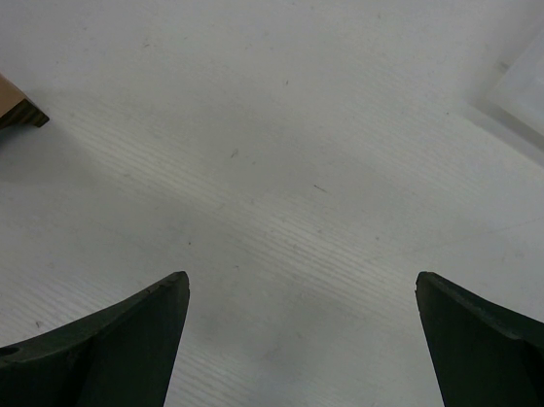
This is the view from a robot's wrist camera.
gripper has to go right for the wood block seen at column 13, row 108? Reply YES or NO.
NO.

What's the approach-axis offset to the wood block seen at column 13, row 108 from the fingertips? Say it as you would aloud.
One hundred ten millimetres.

